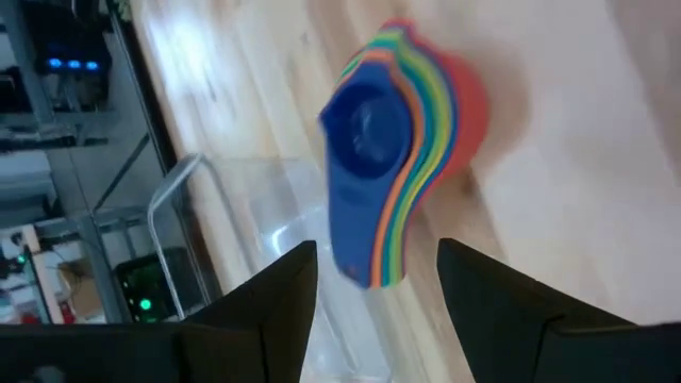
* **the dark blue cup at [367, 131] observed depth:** 0.184 meters.
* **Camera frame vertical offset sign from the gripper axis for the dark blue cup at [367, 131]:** Up.
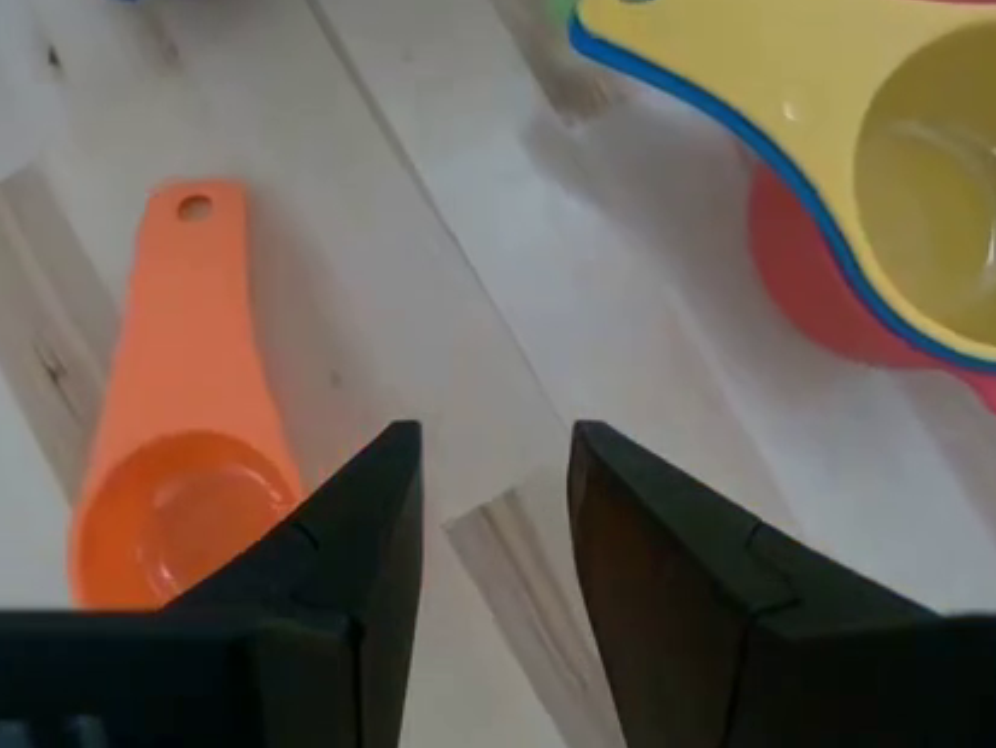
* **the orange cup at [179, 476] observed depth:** 0.199 meters.
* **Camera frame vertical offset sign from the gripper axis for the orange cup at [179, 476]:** Down.
